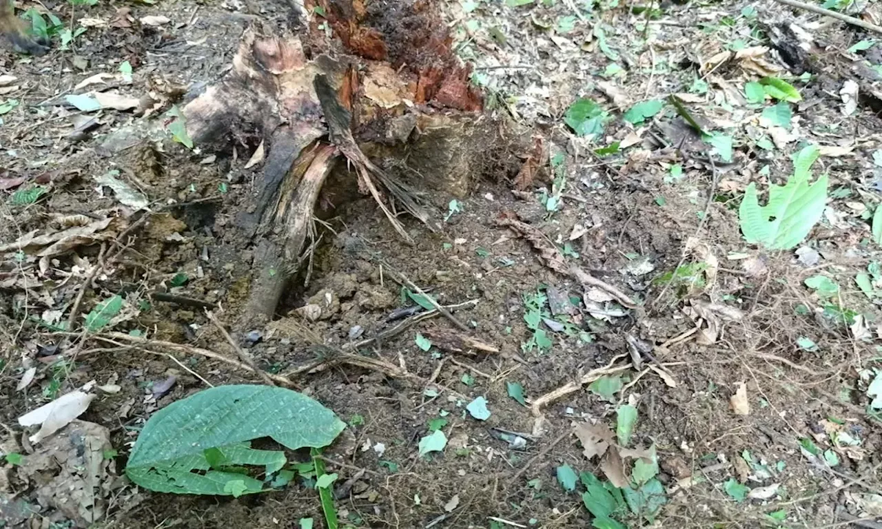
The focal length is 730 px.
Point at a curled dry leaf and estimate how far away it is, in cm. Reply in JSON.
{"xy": [56, 413], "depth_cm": 67.1}
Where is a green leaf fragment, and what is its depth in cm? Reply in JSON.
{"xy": [226, 434], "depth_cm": 66.8}
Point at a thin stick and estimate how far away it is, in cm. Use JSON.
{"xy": [175, 348], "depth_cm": 74.1}
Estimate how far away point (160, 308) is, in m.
0.78
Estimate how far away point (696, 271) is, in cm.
88.2
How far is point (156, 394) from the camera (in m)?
0.72
